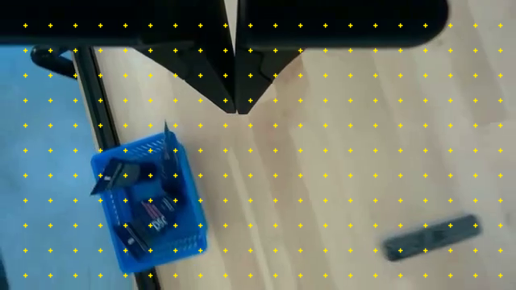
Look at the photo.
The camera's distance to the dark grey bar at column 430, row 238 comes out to 34.3 centimetres.
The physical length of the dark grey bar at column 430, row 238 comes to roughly 12.7 centimetres.
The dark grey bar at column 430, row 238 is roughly 3.0 centimetres across.
